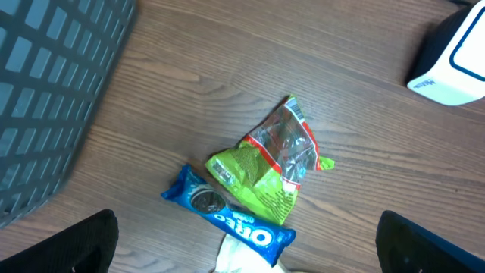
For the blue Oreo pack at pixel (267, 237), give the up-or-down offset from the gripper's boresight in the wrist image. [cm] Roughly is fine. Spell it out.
Down twenty centimetres.
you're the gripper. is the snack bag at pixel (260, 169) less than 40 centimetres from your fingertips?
Yes.
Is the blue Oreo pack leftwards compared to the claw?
No.
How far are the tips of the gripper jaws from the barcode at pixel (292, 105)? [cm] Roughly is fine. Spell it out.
Twenty-eight centimetres.
